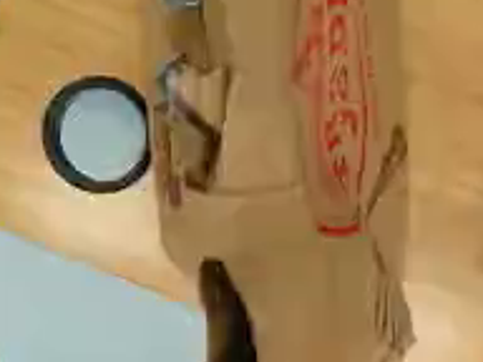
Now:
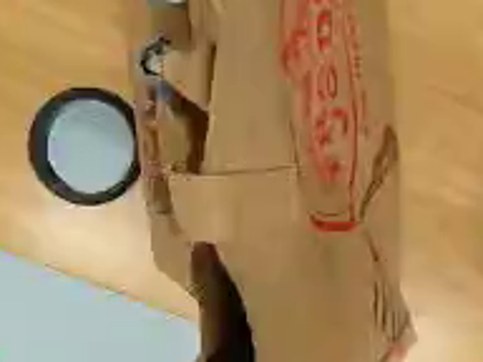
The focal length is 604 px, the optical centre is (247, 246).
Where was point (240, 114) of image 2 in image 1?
[251, 136]
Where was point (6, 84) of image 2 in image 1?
[20, 72]
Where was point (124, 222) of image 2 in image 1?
[135, 211]
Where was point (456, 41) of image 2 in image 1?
[470, 40]
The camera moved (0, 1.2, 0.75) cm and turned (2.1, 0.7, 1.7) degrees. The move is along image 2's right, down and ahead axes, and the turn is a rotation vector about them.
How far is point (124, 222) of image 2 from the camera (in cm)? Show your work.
In image 1: (135, 211)
Lens distortion: small
With the camera's turn undone = (135, 211) rotated by (-2.1, -0.7, -1.7) degrees = (127, 237)
Disparity in y = 237 - 222 = 15 px
Pixels from centre = 237 - 246 = -9 px
Depth = (focal length * move down - pixels from centre * move ahead) / disparity = (604 * 1.2 - (-9) * 0.75) / 15 = (724.8 - (-6.75)) / 15 = 731.55 / 15 = 48.8 cm
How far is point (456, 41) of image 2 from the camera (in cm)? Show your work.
In image 1: (470, 40)
Lens distortion: small
With the camera's turn undone = (470, 40) rotated by (-2.1, -0.7, -1.7) degrees = (453, 59)
Disparity in y = 59 - 41 = 18 px
Pixels from centre = 59 - 246 = -187 px
Depth = (focal length * move down - pixels from centre * move ahead) / disparity = (604 * 1.2 - (-187) * 0.75) / 18 = (724.8 - (-140.25)) / 18 = 865.05 / 18 = 48.1 cm
